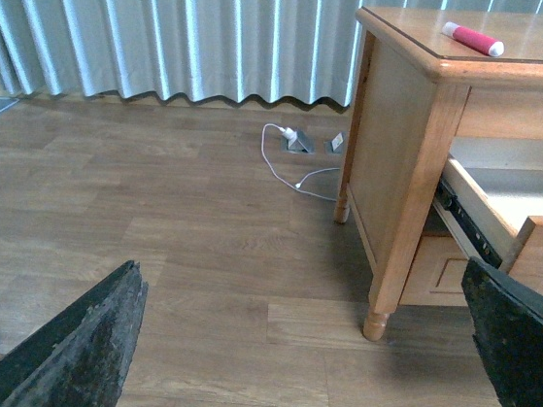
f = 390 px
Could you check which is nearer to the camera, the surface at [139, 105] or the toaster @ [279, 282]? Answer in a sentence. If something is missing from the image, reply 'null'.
null
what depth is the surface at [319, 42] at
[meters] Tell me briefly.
Maybe 1.5 metres.
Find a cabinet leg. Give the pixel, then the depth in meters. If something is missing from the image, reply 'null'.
[375, 324], 0.7 metres
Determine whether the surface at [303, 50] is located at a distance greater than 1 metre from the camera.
yes
